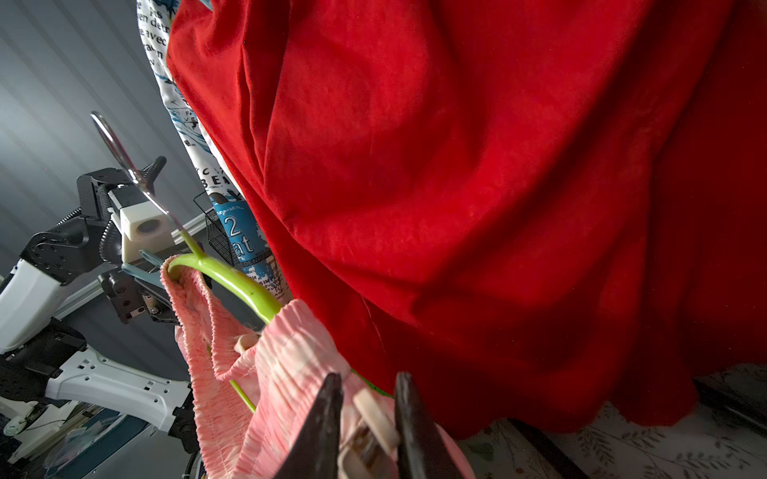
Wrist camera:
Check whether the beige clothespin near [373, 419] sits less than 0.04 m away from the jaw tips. yes
